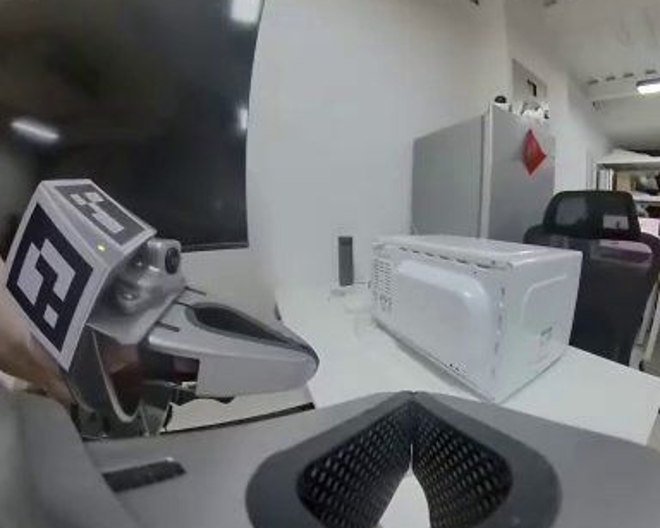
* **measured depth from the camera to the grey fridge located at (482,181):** 825 mm
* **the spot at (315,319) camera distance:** 839 mm
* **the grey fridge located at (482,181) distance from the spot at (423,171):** 405 mm
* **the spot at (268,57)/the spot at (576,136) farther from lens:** the spot at (576,136)
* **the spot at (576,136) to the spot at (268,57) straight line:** 3086 mm
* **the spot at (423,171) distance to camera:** 1185 mm
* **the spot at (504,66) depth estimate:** 1106 mm
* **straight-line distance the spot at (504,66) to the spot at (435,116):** 614 mm
